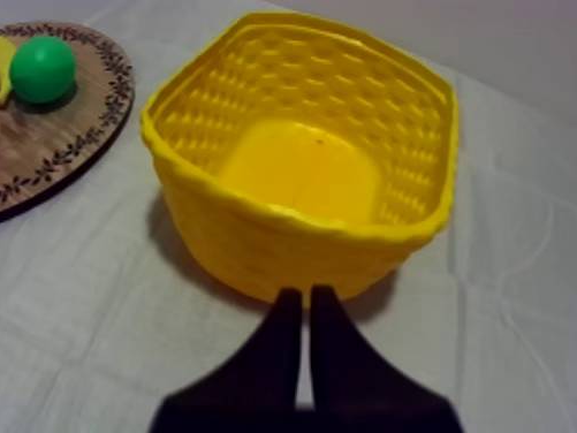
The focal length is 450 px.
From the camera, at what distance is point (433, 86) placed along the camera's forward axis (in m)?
0.340

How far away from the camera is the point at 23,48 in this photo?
1.085 ft

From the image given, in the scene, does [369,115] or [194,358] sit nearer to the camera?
[194,358]

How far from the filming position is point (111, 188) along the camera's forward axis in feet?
1.065

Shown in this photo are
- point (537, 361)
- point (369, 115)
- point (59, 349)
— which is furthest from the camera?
point (369, 115)

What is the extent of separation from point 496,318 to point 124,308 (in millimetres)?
276

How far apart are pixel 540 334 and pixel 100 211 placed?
36.2cm

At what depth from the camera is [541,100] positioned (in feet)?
1.884

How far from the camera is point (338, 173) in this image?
0.384 m

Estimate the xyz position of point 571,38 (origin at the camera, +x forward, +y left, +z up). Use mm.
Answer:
(506, -397, 256)

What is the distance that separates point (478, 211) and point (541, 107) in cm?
31.3

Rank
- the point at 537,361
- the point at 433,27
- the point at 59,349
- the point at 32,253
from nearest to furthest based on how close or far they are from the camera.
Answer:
the point at 59,349, the point at 32,253, the point at 537,361, the point at 433,27

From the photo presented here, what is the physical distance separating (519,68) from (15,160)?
627mm

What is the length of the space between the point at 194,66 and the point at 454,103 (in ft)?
0.619

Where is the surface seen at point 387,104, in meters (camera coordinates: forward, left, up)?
(0.372, -0.085, 0.097)

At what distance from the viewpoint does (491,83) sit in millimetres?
582

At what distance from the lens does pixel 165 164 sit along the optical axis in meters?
0.217

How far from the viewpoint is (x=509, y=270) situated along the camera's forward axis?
359 millimetres

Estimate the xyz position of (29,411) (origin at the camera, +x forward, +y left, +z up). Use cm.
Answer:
(20.9, 15.2, -11.1)

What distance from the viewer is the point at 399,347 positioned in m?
0.291

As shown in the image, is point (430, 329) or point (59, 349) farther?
point (430, 329)

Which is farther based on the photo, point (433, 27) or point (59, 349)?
point (433, 27)

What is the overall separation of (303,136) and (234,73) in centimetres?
9.5
